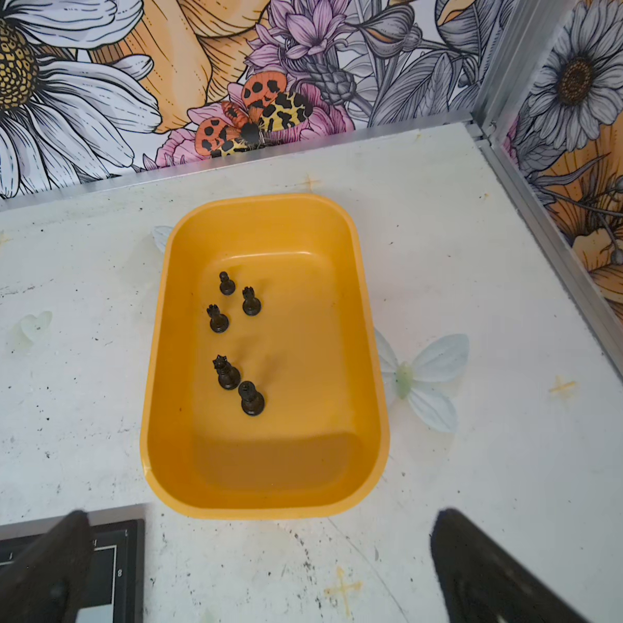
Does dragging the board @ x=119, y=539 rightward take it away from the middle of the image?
No

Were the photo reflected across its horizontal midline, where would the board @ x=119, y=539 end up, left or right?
Left

